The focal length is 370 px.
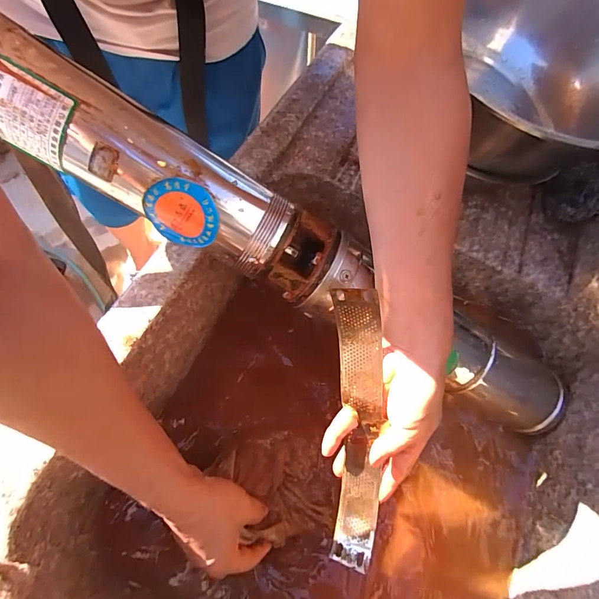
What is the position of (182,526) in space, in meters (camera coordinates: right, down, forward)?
(-0.098, 0.190, 0.307)

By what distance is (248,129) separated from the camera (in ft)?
1.819

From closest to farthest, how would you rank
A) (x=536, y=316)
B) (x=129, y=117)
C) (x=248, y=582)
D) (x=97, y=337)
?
(x=97, y=337)
(x=129, y=117)
(x=248, y=582)
(x=536, y=316)

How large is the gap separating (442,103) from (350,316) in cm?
17.7

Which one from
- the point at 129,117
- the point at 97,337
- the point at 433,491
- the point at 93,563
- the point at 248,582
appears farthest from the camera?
the point at 433,491

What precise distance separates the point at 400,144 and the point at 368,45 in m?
0.074

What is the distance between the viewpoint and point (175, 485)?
0.970ft

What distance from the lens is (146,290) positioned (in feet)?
1.181

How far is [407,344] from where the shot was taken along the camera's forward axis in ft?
1.039

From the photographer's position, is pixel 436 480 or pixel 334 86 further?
pixel 334 86

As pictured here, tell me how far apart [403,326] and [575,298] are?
27.5 cm

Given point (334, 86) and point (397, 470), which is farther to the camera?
point (334, 86)

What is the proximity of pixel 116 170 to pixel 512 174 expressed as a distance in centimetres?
43.1

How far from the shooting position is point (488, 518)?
0.426 meters

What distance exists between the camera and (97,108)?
29.1 cm

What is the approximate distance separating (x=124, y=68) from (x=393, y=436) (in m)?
0.545

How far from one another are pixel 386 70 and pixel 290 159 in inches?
8.62

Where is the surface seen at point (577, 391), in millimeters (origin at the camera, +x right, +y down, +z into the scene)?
(321, 106, 422)

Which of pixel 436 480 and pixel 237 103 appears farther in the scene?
pixel 237 103

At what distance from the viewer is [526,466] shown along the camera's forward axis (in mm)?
443

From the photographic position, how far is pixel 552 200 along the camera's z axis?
50.6 cm

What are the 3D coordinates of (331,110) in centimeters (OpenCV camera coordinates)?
(4.5, -26.8, 51.8)

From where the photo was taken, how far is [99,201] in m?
0.743
